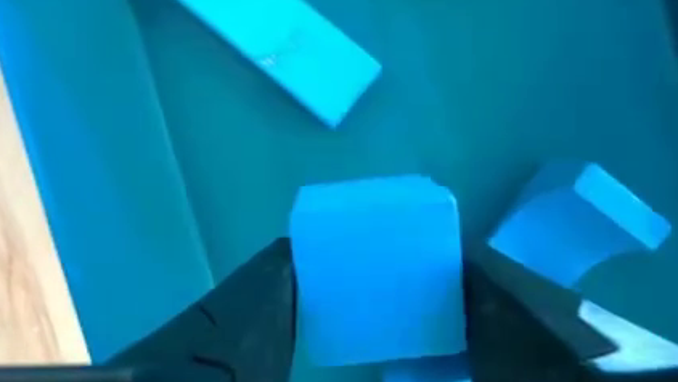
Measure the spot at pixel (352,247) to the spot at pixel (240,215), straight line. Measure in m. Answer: around 0.092 m
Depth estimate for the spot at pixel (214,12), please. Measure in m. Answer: around 0.155 m
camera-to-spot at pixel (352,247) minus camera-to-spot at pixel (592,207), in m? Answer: around -0.054 m
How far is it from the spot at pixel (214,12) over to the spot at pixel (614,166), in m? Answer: around 0.138 m
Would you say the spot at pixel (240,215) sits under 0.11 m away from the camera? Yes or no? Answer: no
